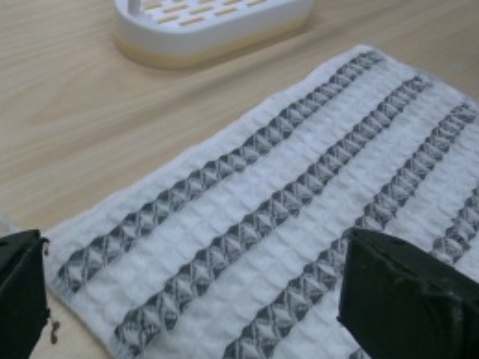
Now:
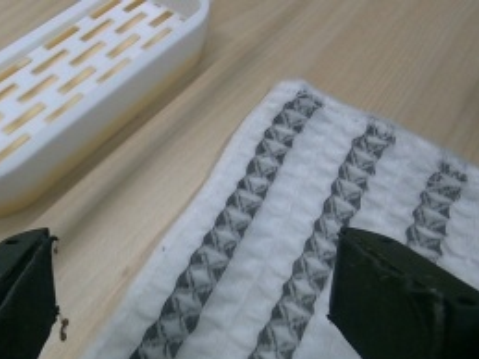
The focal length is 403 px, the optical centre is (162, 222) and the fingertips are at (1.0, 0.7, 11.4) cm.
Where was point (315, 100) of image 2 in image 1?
[381, 57]
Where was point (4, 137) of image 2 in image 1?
[189, 15]
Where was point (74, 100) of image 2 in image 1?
[231, 10]
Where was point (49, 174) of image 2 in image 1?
[208, 46]
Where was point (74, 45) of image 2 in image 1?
out of view
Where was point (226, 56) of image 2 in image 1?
[319, 29]
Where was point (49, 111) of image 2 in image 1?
[215, 11]
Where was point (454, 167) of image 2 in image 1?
[471, 107]
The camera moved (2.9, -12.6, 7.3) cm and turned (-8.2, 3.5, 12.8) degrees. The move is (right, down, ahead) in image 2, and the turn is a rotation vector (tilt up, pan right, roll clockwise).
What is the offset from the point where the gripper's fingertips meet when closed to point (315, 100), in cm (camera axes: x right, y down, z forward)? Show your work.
In image 1: (381, 57)
Lens distortion: small
With the camera's turn undone = (381, 57) rotated by (8.2, -3.5, -12.8) degrees = (316, -54)
Disparity in y = -54 − 100 = -154 px
Pixels from centre = -54 − 222 = -276 px
Depth = (focal length × move down − pixels from centre × move ahead) ÷ disparity = (403 × (-12.6) − (-276) × 7.3) ÷ (-154) = (-5077.8 − (-2014.8)) ÷ (-154) = -3063 ÷ (-154) = 19.9 cm
Right of the camera = (x − centre x) × depth ÷ focal length = (315 − 162) × 19.9 ÷ 403 = 7.6 cm
Down from the camera = (y − centre y) × depth ÷ focal length = (100 − 222) × 19.9 ÷ 403 = -6.0 cm
From the fingertips = (right, down, depth) − fingertips = (7.6, -6.0, 19.9) − (1.0, 0.7, 11.4) = (6.6, -6.7, 8.5) cm
Would closing now pinch that exact spot? no
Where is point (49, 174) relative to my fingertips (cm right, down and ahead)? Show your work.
In image 1: (208, 46)
Lens distortion: small
With the camera's turn undone = (208, 46) rotated by (8.2, -3.5, -12.8) degrees = (136, -31)
Disparity in y = -31 − 174 = -205 px
Pixels from centre = -31 − 222 = -253 px
Depth = (focal length × move down − pixels from centre × move ahead) ÷ disparity = (403 × (-12.6) − (-253) × 7.3) ÷ (-205) = (-5077.8 − (-1846.9)) ÷ (-205) = -3230.9 ÷ (-205) = 15.8 cm
Right of the camera = (x − centre x) × depth ÷ focal length = (49 − 162) × 15.8 ÷ 403 = -4.4 cm
Down from the camera = (y − centre y) × depth ÷ focal length = (174 − 222) × 15.8 ÷ 403 = -1.9 cm
From the fingertips = (right, down, depth) − fingertips = (-4.4, -1.9, 15.8) − (1.0, 0.7, 11.4) = (-5.4, -2.6, 4.4) cm
Would closing now pinch that exact spot? no
